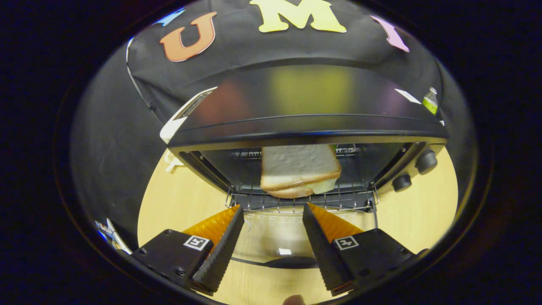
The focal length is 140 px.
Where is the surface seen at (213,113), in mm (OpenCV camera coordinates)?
(-59, -49, 119)

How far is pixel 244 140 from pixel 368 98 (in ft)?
0.41

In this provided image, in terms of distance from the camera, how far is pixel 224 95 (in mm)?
145

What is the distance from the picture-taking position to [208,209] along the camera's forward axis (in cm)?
24.6

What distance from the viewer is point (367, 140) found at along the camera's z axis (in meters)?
0.08

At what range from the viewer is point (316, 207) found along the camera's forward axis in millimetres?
132

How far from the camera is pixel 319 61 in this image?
1.189 ft

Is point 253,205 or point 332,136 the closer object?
point 332,136

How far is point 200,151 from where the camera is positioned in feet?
0.43

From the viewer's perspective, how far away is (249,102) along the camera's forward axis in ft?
0.39

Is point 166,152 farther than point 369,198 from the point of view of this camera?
Yes

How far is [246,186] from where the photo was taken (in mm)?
234

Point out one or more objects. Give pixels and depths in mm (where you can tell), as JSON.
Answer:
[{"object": "green label", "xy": [430, 101]}, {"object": "wire rack", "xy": [297, 201]}, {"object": "black toaster oven", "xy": [304, 106], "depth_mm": 101}]

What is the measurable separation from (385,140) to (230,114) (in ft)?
0.43

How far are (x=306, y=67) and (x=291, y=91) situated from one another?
0.12m

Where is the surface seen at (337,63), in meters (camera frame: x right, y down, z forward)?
(0.236, -0.405, 0.354)

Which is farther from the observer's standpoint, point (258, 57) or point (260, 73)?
point (258, 57)

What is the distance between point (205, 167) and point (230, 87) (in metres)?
0.13
